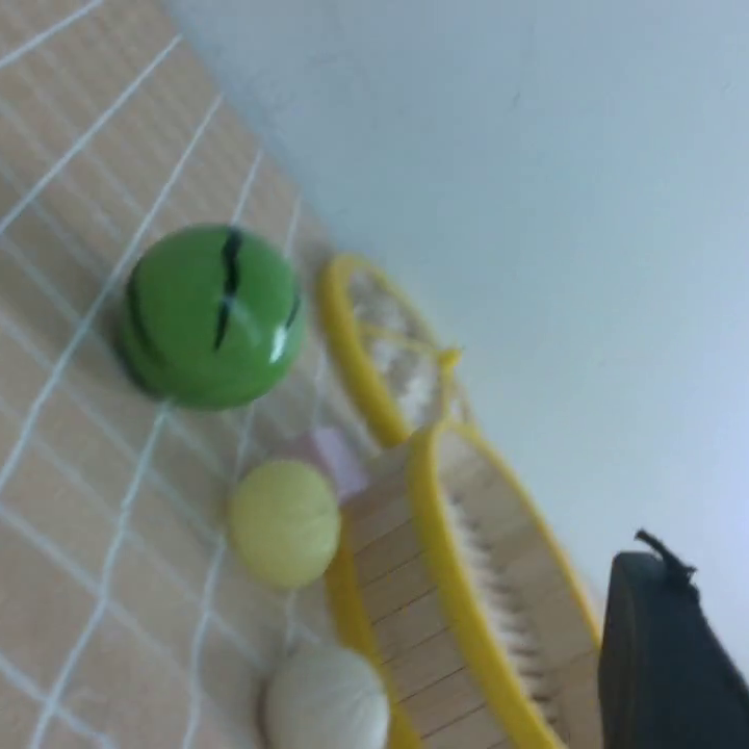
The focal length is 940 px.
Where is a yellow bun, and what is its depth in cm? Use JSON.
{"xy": [283, 502], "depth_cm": 38.5}
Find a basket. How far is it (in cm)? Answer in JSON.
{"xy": [454, 591], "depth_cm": 41.3}
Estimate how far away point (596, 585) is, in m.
0.876
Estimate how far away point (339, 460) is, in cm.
43.8
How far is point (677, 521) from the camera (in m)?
0.842
